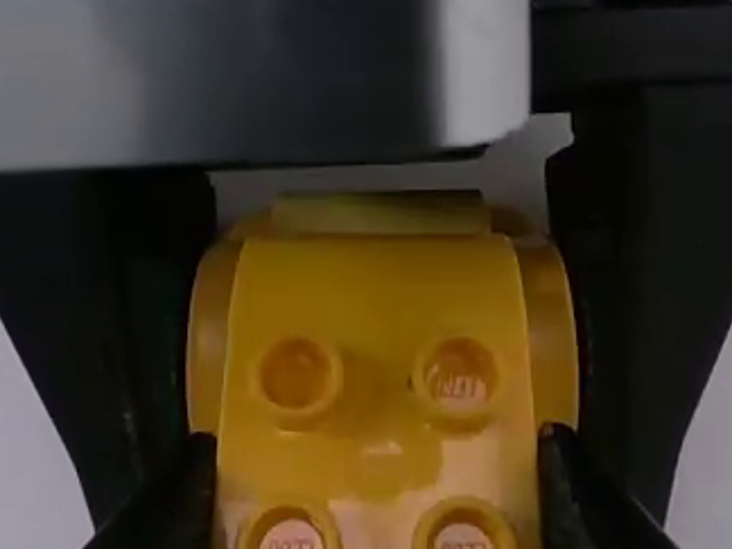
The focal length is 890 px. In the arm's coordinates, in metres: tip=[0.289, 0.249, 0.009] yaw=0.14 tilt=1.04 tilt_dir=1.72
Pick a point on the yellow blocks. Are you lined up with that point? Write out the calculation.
Yellow blocks: pixel (382, 475)
Spot straight below the gripper: (375, 482)
Error right in the image ≈ 0.001 m
Error up in the image ≈ -0.002 m
Image right, in the arm's axes = (cos(yaw), sin(yaw)) = (cos(0.14), sin(0.14)) = (0.990, 0.140)
Image up, in the arm's axes = (-sin(yaw), cos(yaw)) = (-0.140, 0.990)
Move = error right × image right + error up × image up = 0.001 × (0.990, 0.140) + (-0.002) × (-0.140, 0.990) = (0.001, -0.002) m
New position = tip + move = (0.289, 0.249) + (0.001, -0.002) = (0.290, 0.247) m
Distance to move = √(0.001² + (-0.002)²) = 0.002 m
Lined up (within 0.02 m)? 0.002 < 0.02, so yes
